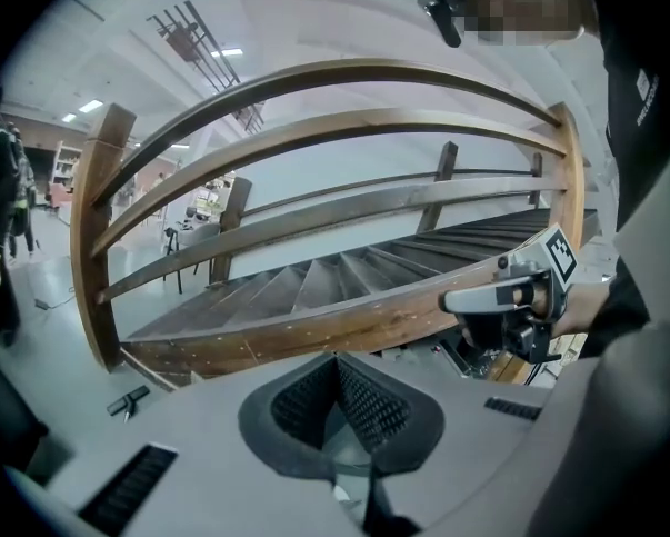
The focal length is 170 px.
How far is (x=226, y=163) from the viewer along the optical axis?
0.30m

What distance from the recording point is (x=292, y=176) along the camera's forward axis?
166.4 cm

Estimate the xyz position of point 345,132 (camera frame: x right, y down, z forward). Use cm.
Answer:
(2.2, -29.5, 30.9)

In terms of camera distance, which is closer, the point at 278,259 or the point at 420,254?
the point at 420,254

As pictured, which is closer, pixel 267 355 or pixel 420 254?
pixel 267 355

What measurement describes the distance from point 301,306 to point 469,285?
2.046ft

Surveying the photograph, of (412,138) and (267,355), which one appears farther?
(412,138)

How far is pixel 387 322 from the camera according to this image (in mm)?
516

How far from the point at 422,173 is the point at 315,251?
1.50 metres

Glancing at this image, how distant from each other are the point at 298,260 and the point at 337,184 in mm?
928

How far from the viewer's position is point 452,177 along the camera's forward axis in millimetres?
1593

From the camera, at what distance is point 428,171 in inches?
64.58

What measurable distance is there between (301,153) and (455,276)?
187.1cm

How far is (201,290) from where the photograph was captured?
166.4cm

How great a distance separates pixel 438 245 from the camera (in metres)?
1.32

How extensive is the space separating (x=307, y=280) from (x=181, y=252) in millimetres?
679

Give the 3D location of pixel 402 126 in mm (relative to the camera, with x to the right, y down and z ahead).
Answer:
(156, -328, 306)

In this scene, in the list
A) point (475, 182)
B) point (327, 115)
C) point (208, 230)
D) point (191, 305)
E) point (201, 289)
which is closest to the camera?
point (327, 115)

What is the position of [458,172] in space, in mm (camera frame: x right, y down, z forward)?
(1465, -1141, 1589)

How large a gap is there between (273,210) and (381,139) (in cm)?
144.9

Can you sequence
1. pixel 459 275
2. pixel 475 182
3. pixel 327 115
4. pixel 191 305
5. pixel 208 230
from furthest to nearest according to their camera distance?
1. pixel 208 230
2. pixel 191 305
3. pixel 459 275
4. pixel 475 182
5. pixel 327 115

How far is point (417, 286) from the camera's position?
20.15 inches

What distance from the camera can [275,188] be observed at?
1.68 meters
